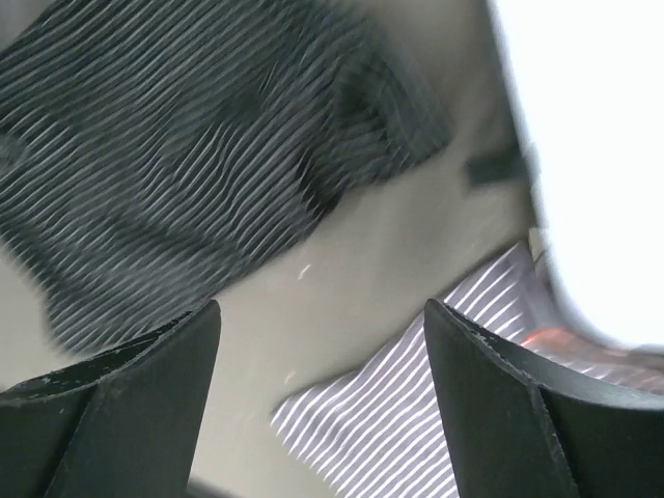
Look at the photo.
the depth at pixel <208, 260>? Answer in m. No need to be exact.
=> Roughly 0.24 m
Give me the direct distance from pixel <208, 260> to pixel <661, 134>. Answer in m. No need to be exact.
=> Roughly 0.21 m
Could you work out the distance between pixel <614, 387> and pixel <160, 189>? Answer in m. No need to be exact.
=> Roughly 0.22 m
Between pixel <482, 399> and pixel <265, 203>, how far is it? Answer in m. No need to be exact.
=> Roughly 0.16 m
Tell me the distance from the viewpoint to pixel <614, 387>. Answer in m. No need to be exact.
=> Roughly 0.08 m
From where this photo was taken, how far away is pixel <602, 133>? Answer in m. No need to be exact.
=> Roughly 0.14 m
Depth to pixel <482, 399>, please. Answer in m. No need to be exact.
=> Roughly 0.09 m
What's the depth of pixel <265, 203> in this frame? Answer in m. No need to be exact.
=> Roughly 0.22 m
